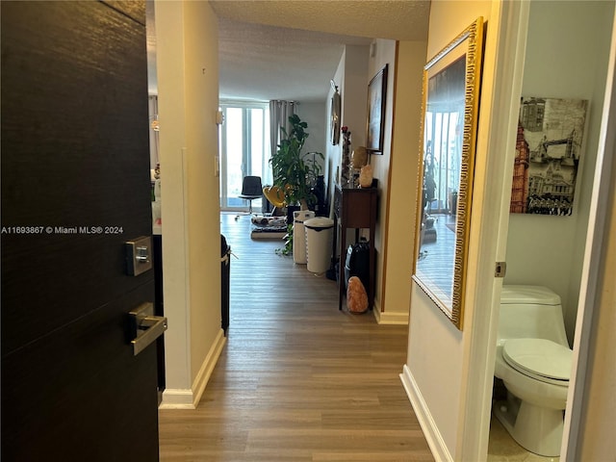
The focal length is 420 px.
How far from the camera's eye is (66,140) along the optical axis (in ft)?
2.47

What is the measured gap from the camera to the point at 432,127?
204cm

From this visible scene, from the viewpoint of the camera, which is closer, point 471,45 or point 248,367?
point 471,45

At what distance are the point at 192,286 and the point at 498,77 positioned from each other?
1647mm

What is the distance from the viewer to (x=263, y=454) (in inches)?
73.6

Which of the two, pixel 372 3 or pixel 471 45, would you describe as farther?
pixel 372 3

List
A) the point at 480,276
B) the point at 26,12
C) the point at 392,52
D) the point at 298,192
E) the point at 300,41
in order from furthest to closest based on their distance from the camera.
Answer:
the point at 298,192, the point at 300,41, the point at 392,52, the point at 480,276, the point at 26,12

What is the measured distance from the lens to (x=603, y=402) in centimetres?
93

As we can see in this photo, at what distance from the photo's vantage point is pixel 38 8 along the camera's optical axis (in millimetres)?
675

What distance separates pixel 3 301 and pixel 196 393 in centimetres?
179

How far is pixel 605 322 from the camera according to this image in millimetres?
933

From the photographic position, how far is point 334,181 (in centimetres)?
547

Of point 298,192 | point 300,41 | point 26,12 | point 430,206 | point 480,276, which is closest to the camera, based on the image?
point 26,12

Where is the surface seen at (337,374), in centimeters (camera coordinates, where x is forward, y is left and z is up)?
(259, -18, -88)

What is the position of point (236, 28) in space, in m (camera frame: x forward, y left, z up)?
(3.75, 0.64, 1.80)

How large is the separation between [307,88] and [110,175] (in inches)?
258

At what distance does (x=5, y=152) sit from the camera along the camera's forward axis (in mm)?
634

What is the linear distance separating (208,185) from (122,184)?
158cm

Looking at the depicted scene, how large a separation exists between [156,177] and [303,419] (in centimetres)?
165

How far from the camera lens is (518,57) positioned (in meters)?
1.39

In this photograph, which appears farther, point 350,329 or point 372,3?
point 350,329

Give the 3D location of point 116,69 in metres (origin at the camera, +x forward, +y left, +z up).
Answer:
(0.89, 0.40, 0.34)

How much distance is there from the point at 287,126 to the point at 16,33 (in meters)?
8.49
